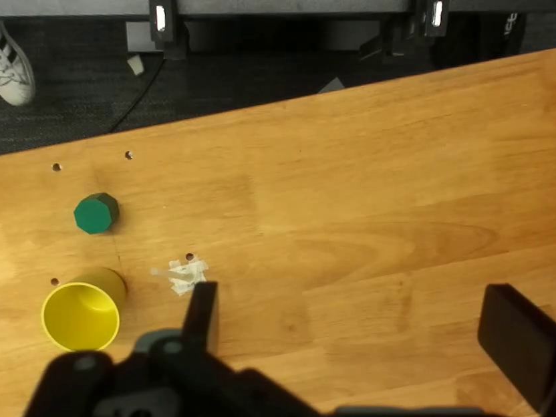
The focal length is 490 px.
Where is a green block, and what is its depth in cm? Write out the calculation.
Location: (97, 211)
Edge pixels: (92, 194), (101, 232)
Span in the image = √((101 - 92)² + (232 - 194)²) = 39 px
True span ≈ 4.0 cm
Distance from the camera = focal length · true span / span in the image = 490 · 4.0 / 39 = 50.3 cm
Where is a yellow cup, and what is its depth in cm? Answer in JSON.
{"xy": [80, 313], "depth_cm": 55.7}
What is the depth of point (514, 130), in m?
0.540
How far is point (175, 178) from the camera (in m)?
0.543
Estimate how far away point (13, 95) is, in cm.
111.9
